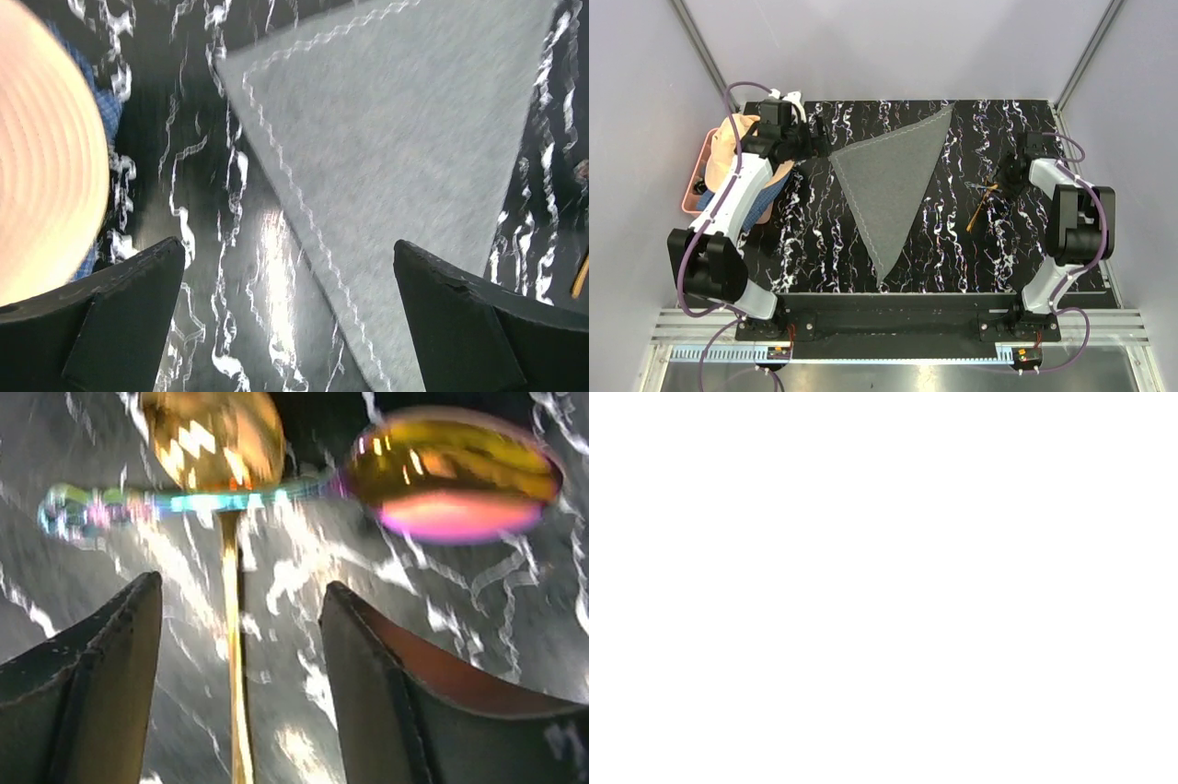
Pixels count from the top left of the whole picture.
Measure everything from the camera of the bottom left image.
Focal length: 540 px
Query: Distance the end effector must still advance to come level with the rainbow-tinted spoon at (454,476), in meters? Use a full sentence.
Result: Depth-wise, along the approach, the rainbow-tinted spoon at (454,476) lies in front of the fingers by 0.005m.
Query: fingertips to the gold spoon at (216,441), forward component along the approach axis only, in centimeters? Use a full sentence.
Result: Depth-wise, along the approach, the gold spoon at (216,441) lies in front of the fingers by 1.9cm.
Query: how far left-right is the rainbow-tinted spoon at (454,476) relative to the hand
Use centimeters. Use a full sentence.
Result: Seen from the wrist camera, the rainbow-tinted spoon at (454,476) is offset from the fingertips by 5.0cm right.
